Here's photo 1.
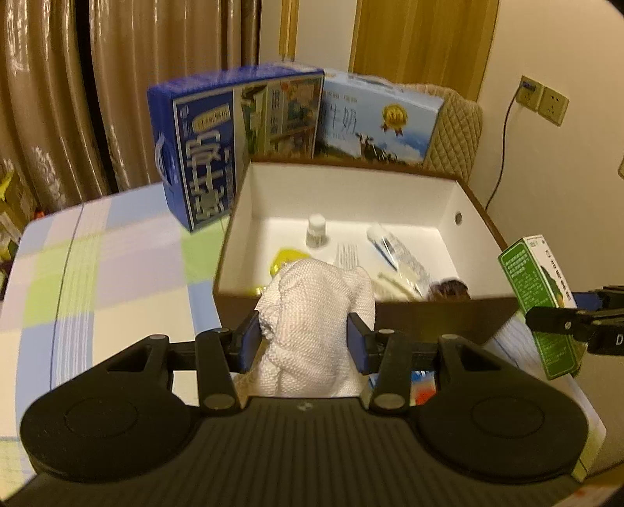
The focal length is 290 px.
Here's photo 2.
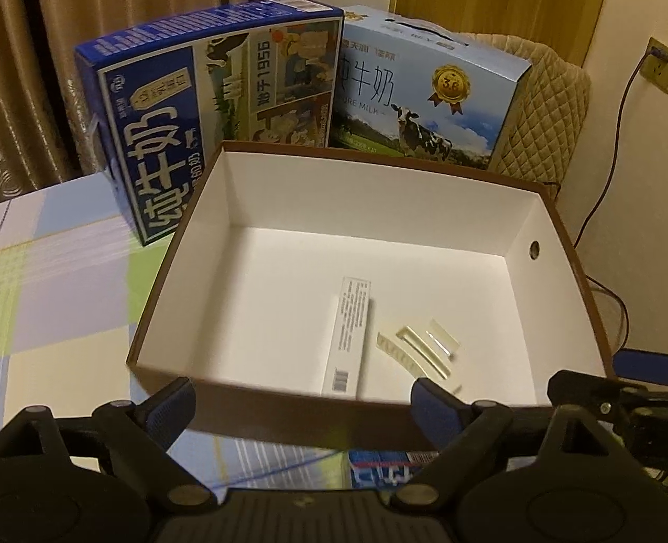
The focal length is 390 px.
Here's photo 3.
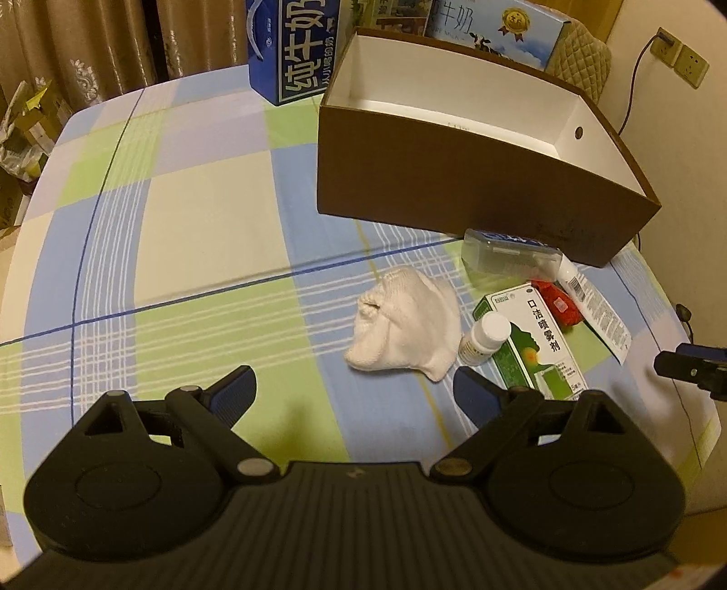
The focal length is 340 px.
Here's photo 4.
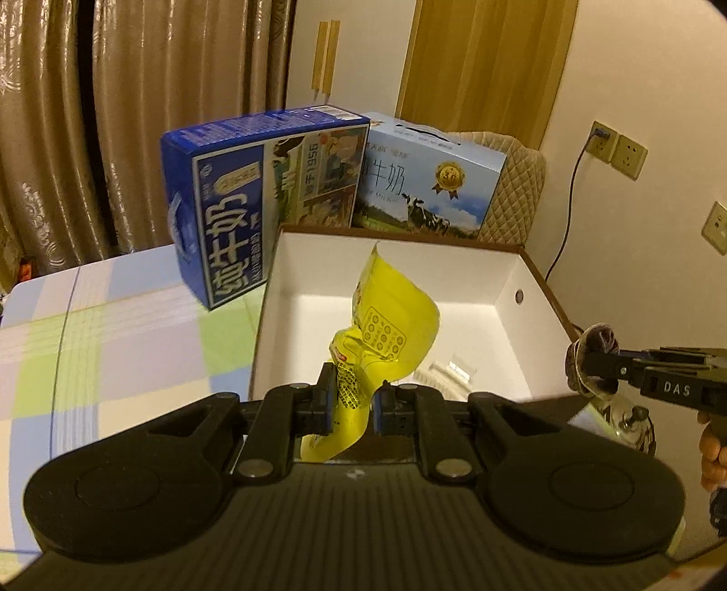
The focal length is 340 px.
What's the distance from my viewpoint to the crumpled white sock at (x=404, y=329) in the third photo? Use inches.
8.5 inches
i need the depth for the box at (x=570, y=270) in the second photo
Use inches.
12.3 inches
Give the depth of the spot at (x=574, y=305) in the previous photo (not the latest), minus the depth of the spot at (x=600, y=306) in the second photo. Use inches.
-20.2 inches
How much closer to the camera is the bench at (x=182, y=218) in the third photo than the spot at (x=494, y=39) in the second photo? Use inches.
8.7 inches
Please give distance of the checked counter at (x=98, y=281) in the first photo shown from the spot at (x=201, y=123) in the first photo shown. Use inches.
10.9 inches
